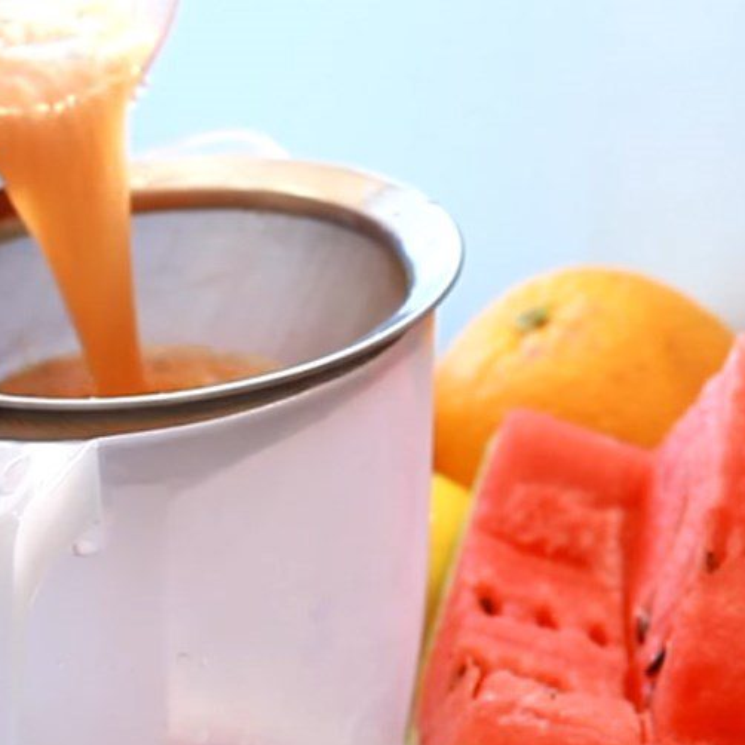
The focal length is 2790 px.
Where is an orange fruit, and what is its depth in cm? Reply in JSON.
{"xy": [575, 362], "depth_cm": 73.0}
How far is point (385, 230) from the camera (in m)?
0.62
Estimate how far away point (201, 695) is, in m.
0.57
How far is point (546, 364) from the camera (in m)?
0.73
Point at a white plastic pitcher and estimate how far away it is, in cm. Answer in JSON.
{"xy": [129, 558], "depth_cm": 55.6}
